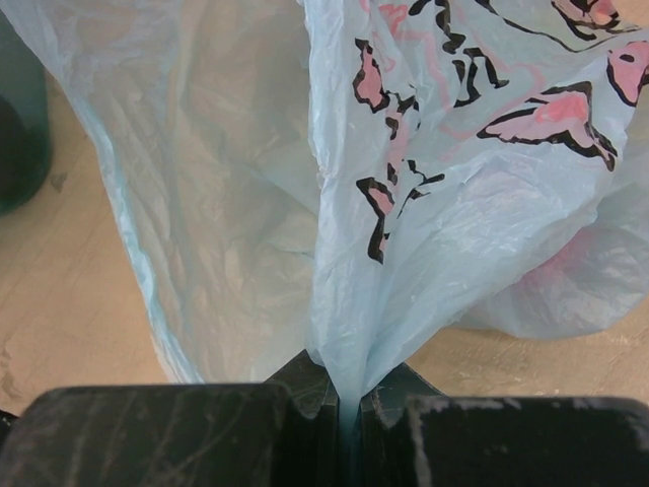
Prompt: Compare pixel (260, 343) with pixel (90, 220): which one is closer to the camera? Reply in plain English.
Response: The nearer one is pixel (260, 343).

Prompt: the depth at pixel (79, 348) (cm)? No need to be exact. Reply in plain English.
Response: It's about 34 centimeters away.

Prompt: Say whether pixel (288, 258) is located less than 10 centimeters from the camera that shot this.
Response: No

Prompt: From pixel (260, 343), how far is pixel (288, 258) (cm)? No need to be exact. Reply in plain English.
Response: It's about 6 centimeters.

Prompt: distance from camera to pixel (494, 217) (cm)? No need to be exact. Reply in plain English.
Response: 11 centimeters from the camera.

Prompt: Estimate how far from the lens pixel (595, 336) is. In cm, please. No need to be exact. Reply in plain English.
Response: 24 centimeters, roughly.

Prompt: So how far is pixel (79, 348) from pixel (595, 336) (cm)? No need to be exact. Reply in plain English.
Response: Best guess: 36 centimeters.

Prompt: Distance, pixel (68, 345) to pixel (494, 217) (cm)? No need to be exact. Reply in plain English.
Response: 34 centimeters

